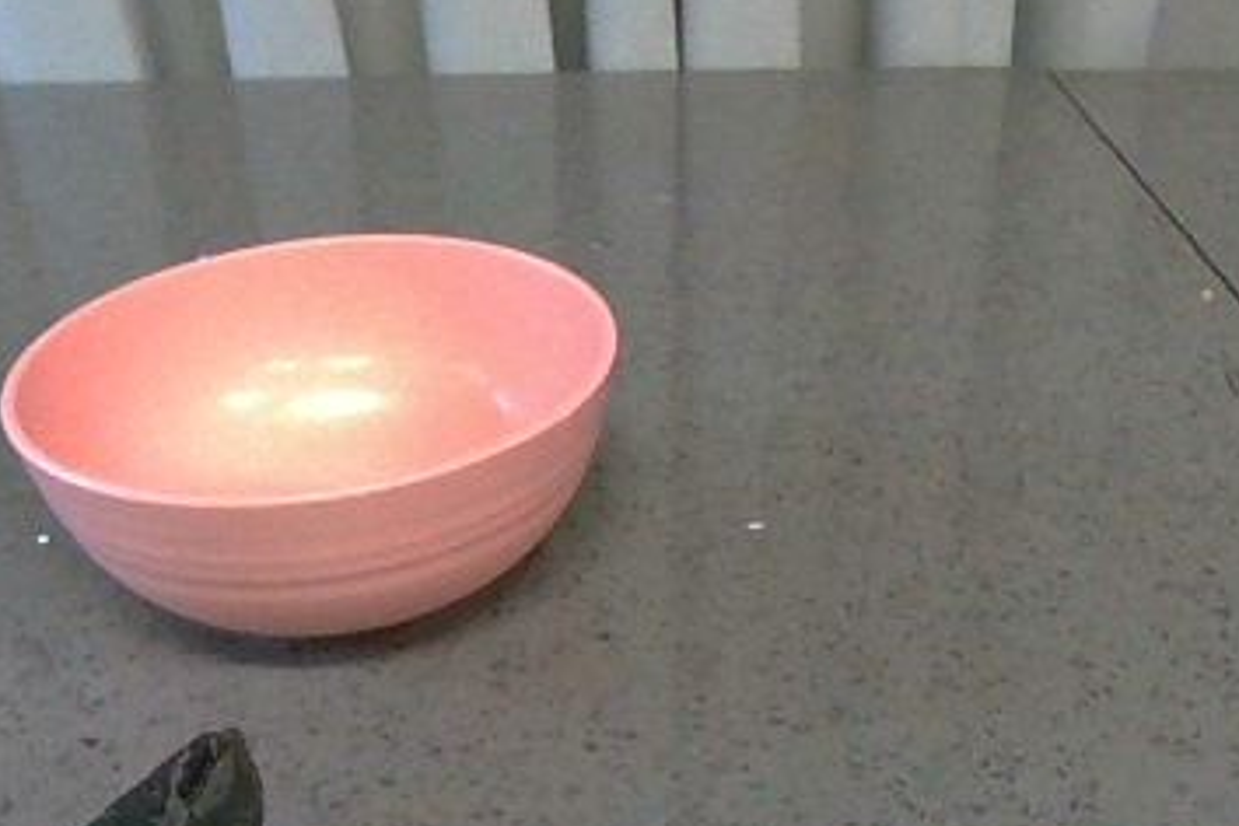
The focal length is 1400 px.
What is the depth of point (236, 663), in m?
0.309
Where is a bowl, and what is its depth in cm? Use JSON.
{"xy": [313, 432], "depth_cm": 37.8}
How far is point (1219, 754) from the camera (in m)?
0.280
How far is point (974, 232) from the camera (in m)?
0.525
